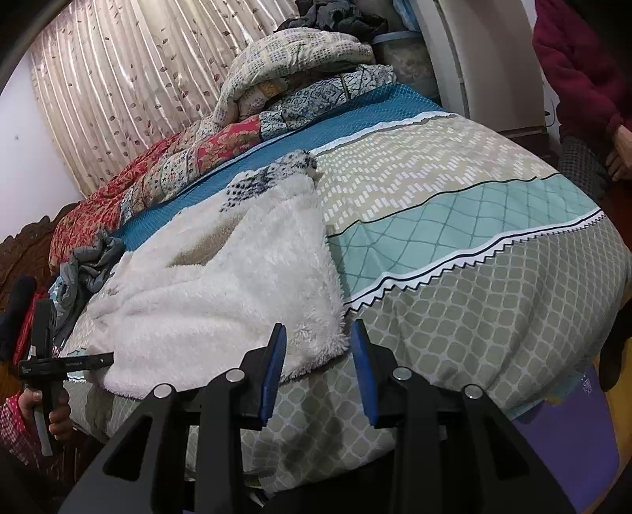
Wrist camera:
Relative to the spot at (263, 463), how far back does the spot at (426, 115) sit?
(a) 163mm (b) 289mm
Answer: b
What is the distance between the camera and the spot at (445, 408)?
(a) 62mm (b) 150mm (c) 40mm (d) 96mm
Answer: a
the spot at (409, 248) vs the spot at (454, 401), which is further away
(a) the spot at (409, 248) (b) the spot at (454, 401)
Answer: a
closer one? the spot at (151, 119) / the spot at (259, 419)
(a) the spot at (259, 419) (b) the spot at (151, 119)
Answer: a
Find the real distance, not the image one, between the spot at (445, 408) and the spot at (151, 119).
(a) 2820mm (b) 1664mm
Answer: b
